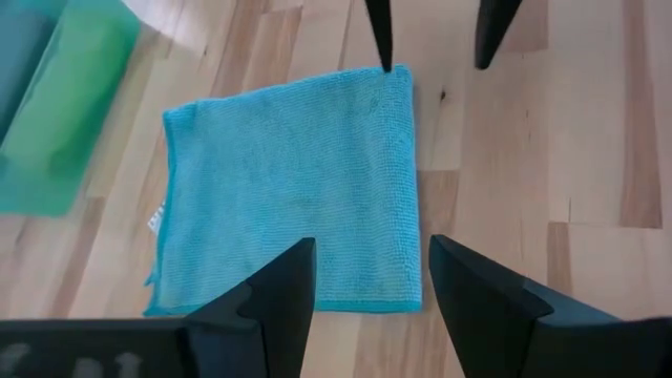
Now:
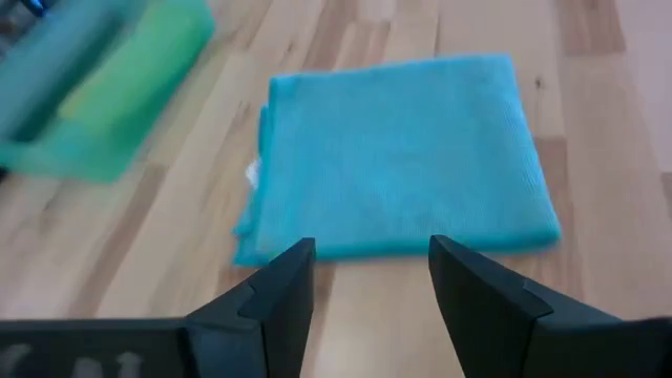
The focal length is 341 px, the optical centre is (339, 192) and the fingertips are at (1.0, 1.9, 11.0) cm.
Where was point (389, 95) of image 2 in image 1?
[280, 122]
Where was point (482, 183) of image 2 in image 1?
[357, 236]
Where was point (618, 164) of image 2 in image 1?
[508, 209]
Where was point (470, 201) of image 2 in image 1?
[345, 257]
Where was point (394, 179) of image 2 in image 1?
[279, 227]
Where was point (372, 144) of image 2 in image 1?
[263, 185]
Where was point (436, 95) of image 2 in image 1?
[325, 122]
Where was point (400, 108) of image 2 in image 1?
[291, 139]
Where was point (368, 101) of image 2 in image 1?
[261, 131]
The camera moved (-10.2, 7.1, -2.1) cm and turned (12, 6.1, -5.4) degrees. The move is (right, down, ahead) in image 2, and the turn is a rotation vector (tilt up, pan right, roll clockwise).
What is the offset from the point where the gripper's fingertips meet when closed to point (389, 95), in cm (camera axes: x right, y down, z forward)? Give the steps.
Match in image 1: (280, 122)
Lens distortion: small
Corrected for the turn = (280, 122) rotated by (-12, -6.1, 5.4) degrees = (247, 187)
Disparity in x = 247 - 389 = -142 px
Pixels from centre = 247 - 339 = -92 px
Depth = (focal length * move right - pixels from centre * move ahead) / disparity = (341 * (-10.2) - (-92) * (-2.1)) / (-142) = (-3478.2 - 193.2) / (-142) = -3671.4 / (-142) = 25.9 cm
Right of the camera = (x - centre x) * depth / focal length = (389 - 339) * 25.9 / 341 = 3.8 cm
Down from the camera = (y - centre y) * depth / focal length = (95 - 192) * 25.9 / 341 = -7.4 cm
Offset = (right, down, depth) - fingertips = (3.8, -7.4, 25.9) - (1.0, 1.9, 11.0) = (2.8, -9.3, 14.9) cm
Between the fingers? no
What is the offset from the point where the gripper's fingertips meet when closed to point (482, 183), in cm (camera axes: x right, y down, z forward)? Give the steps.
Match in image 1: (357, 236)
Lens distortion: small
Corrected for the turn = (357, 236) rotated by (-12, -6.1, 5.4) degrees = (313, 312)
Disparity in x = 313 - 482 = -169 px
Pixels from centre = 313 - 339 = -26 px
Depth = (focal length * move right - pixels from centre * move ahead) / disparity = (341 * (-10.2) - (-26) * (-2.1)) / (-169) = (-3478.2 - 54.6) / (-169) = -3532.8 / (-169) = 20.9 cm
Right of the camera = (x - centre x) * depth / focal length = (482 - 339) * 20.9 / 341 = 8.8 cm
Down from the camera = (y - centre y) * depth / focal length = (183 - 192) * 20.9 / 341 = -0.6 cm
Offset = (right, down, depth) - fingertips = (8.8, -0.6, 20.9) - (1.0, 1.9, 11.0) = (7.8, -2.5, 9.9) cm
Between the fingers? no
